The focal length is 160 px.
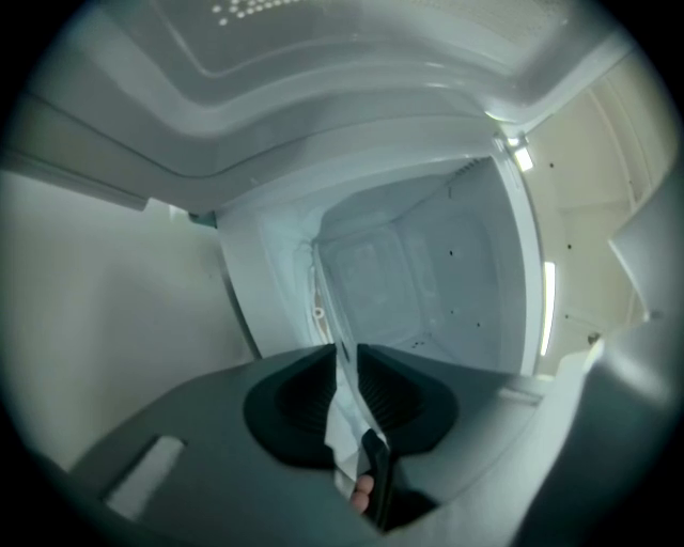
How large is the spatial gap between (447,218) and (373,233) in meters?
0.178

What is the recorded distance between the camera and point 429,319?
0.327 m

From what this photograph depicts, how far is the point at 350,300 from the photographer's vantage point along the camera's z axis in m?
0.354

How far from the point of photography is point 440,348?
11.36 inches

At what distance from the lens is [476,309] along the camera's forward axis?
0.184 m

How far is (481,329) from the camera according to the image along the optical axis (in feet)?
0.588

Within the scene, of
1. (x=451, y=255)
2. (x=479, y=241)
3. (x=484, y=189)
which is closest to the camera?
(x=484, y=189)

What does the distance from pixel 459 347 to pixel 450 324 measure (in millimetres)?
45

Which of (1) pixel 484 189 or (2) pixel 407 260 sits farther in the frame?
(2) pixel 407 260

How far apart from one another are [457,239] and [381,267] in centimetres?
18.5

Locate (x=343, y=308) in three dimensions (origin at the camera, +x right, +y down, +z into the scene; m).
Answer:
(0.002, 0.094, 0.354)

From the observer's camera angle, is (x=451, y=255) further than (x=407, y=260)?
No

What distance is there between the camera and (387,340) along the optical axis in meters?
0.357

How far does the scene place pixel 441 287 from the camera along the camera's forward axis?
0.255m

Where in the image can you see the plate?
(340, 390)

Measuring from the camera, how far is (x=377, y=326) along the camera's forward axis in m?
0.357

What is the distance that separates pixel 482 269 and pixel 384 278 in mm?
210

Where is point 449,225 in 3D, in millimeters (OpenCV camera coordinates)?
(140, -53, 186)
